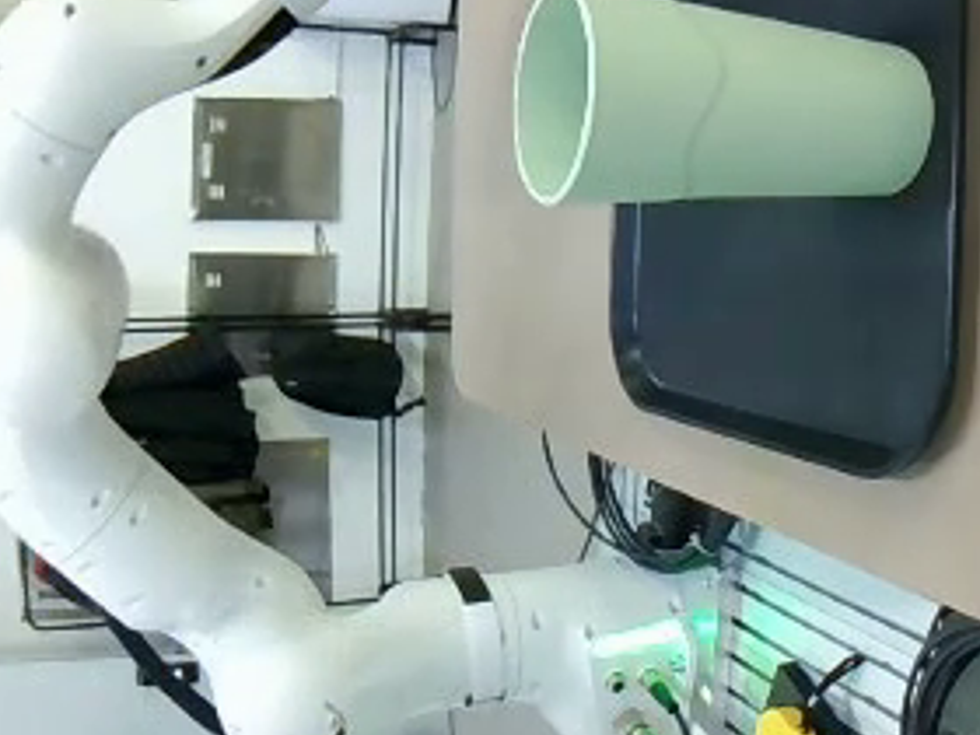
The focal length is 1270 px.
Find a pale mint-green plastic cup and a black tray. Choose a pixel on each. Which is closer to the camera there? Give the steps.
Pale mint-green plastic cup: pixel (652, 99), depth ≈ 44.8 cm
Black tray: pixel (778, 323), depth ≈ 63.8 cm
Depths: 44.8 < 63.8
Closer to the camera: pale mint-green plastic cup
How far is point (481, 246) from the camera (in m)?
1.096
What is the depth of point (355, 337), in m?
4.154
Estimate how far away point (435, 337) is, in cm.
442.1
